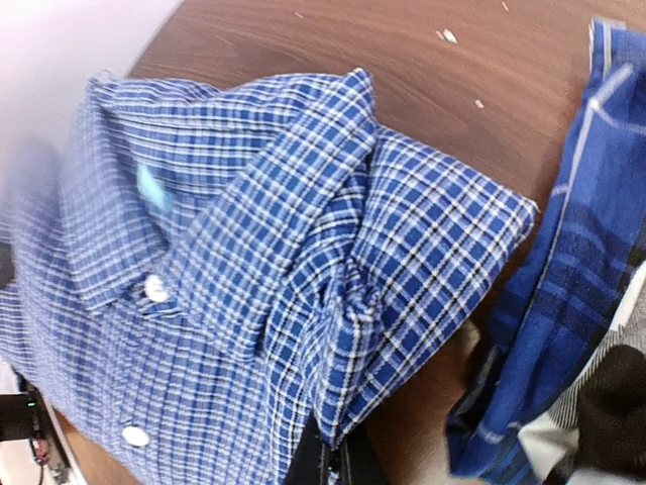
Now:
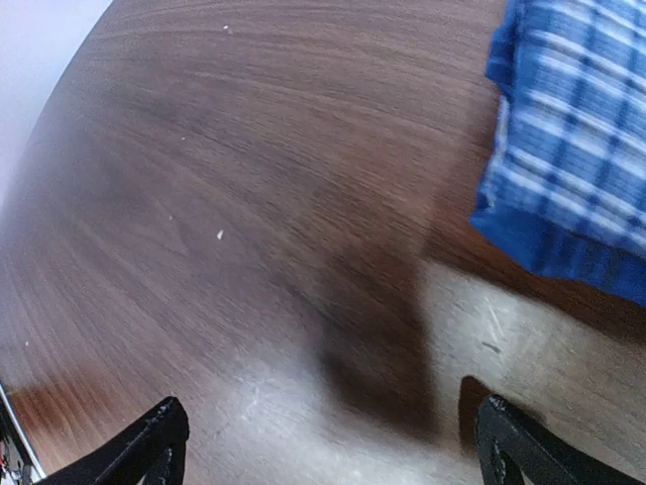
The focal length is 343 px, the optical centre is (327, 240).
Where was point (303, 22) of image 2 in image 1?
hidden
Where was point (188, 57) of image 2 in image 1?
hidden
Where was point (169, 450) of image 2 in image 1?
on the gripper
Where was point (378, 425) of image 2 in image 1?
out of view
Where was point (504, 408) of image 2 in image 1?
on the gripper
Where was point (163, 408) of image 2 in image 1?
on the gripper
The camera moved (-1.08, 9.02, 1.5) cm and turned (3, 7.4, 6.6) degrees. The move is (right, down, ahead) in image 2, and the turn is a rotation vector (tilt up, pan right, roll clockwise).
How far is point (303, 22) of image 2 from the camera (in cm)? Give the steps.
Match in image 1: hidden, so can't triangulate
Depth ≈ 18.0 cm
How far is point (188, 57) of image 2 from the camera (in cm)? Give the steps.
Match in image 1: hidden, so can't triangulate
Depth ≈ 20.9 cm
